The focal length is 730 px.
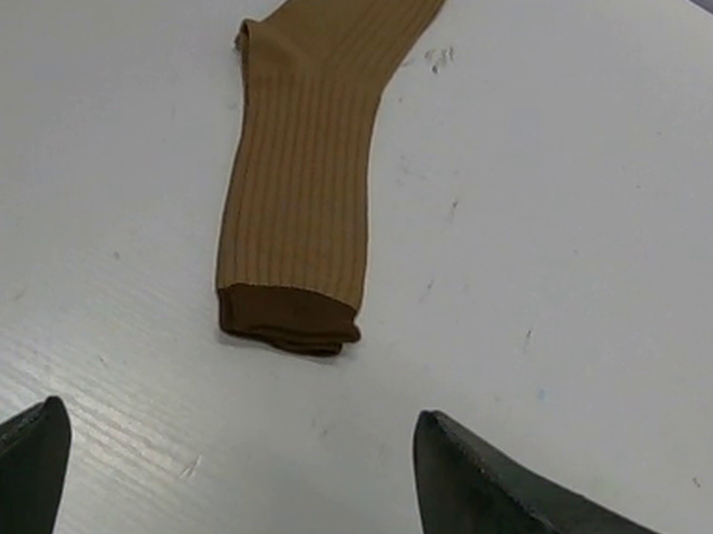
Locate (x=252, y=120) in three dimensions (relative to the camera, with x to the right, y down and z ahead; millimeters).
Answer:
(-60, -83, 420)

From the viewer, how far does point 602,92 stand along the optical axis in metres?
0.520

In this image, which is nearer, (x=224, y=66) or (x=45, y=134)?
(x=45, y=134)

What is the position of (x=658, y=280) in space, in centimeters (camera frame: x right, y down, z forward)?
(18.5, 0.9, 47.4)

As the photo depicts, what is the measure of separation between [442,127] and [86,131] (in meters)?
0.213

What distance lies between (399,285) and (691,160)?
0.238 metres

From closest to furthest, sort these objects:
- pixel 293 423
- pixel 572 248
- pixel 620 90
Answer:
pixel 293 423 < pixel 572 248 < pixel 620 90

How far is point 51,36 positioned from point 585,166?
1.097ft

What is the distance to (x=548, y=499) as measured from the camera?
97 millimetres

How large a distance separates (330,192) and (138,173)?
10.6 centimetres

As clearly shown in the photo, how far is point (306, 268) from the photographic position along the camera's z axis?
39.0cm

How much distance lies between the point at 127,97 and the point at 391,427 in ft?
0.765

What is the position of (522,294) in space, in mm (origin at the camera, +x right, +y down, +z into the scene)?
(95, 17, 438)

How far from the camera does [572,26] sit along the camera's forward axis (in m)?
0.534

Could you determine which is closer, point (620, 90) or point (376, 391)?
point (376, 391)

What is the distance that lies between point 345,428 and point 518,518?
28.9 cm

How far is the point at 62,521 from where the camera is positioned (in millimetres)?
313

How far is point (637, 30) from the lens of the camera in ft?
1.813

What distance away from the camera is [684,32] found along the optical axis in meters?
0.567

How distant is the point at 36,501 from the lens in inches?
4.73

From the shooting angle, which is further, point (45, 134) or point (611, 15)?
point (611, 15)

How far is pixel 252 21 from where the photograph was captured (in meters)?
0.429

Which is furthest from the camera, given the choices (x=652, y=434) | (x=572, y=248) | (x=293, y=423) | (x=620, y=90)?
(x=620, y=90)
